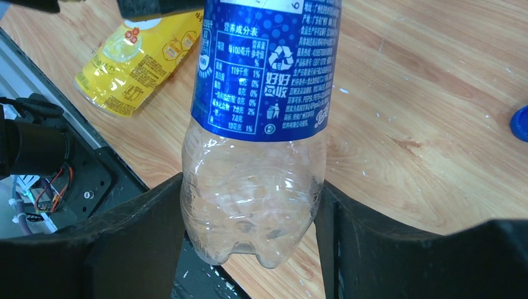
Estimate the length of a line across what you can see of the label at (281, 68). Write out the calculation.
Real size ≈ 4.6 cm
Endpoints: (199, 59), (332, 75)
Apparent size = √((332 − 199)² + (75 − 59)²) = 134 px
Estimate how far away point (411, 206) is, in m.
0.23
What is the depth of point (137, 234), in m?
0.08
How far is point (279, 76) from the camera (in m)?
0.08
